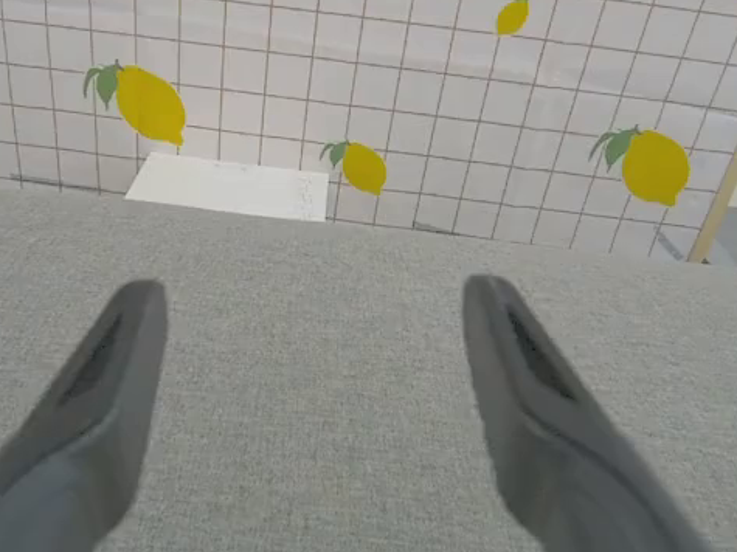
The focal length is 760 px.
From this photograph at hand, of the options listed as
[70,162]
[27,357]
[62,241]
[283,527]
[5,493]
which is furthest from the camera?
[70,162]

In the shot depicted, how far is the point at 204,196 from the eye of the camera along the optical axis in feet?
2.72

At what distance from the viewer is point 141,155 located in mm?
893

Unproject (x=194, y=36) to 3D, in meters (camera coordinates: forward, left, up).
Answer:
(0.811, 0.191, 0.266)

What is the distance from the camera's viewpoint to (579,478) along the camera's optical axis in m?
0.08

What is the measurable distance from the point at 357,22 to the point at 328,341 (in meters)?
0.58

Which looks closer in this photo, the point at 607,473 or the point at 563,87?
the point at 607,473

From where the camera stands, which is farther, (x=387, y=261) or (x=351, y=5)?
(x=351, y=5)

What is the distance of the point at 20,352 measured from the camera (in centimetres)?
28.1

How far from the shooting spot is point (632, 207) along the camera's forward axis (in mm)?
942

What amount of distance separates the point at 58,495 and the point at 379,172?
0.85 m

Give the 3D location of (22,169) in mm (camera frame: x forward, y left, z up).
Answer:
(898, 429, 133)

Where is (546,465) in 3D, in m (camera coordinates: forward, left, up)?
(0.086, -0.019, -0.021)

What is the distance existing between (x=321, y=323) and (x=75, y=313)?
103 millimetres

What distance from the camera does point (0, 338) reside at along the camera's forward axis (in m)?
0.28

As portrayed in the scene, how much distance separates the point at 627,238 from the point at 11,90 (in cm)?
75.7

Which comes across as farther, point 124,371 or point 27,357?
point 27,357

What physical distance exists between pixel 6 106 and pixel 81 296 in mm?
651

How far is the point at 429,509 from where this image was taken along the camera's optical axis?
244 millimetres

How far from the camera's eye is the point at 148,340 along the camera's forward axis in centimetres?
9.9

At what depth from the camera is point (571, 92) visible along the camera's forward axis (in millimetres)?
859

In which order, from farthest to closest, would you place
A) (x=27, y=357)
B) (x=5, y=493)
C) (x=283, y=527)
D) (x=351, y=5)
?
(x=351, y=5) → (x=27, y=357) → (x=283, y=527) → (x=5, y=493)

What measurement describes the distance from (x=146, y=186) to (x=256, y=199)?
12.5 cm
